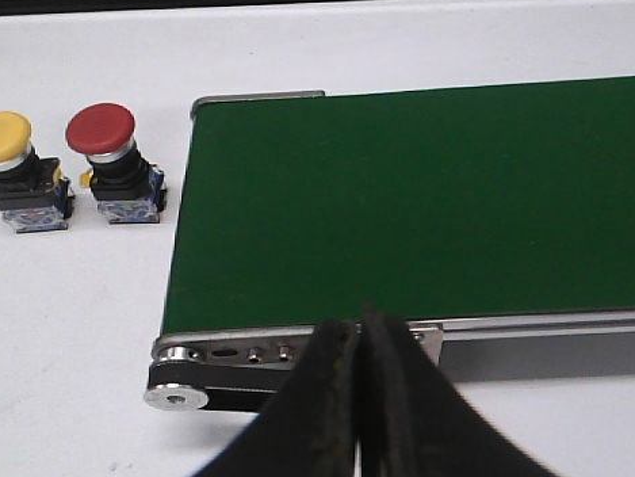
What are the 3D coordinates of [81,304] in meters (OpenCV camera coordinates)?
(-0.139, 0.038, 0.405)

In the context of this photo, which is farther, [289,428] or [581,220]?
[581,220]

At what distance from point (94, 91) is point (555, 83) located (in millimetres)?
338

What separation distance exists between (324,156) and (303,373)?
10.83 inches

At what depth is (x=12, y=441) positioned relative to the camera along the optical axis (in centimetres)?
36.1

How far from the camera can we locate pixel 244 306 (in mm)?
313

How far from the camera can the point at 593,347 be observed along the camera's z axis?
35.8 centimetres

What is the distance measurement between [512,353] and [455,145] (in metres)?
0.118

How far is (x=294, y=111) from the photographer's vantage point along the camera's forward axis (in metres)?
0.385

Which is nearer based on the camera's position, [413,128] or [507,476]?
[507,476]

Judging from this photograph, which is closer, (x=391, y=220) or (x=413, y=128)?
(x=391, y=220)

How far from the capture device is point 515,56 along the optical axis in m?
0.497

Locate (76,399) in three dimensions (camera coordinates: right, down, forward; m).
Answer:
(-0.129, 0.086, 0.371)

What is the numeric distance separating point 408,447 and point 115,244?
1.253 feet

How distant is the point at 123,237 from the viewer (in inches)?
16.96

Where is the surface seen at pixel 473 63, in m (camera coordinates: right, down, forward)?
(0.119, -0.134, 0.498)

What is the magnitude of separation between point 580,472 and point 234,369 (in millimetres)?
174

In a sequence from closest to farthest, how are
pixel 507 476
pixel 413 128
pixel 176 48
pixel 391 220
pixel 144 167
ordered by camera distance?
pixel 507 476 → pixel 391 220 → pixel 413 128 → pixel 144 167 → pixel 176 48

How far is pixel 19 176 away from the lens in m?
0.398

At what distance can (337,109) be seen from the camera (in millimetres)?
383

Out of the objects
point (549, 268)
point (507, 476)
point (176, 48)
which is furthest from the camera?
point (176, 48)

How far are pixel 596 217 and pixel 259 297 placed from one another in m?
0.170

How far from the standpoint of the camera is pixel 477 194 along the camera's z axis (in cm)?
33.9
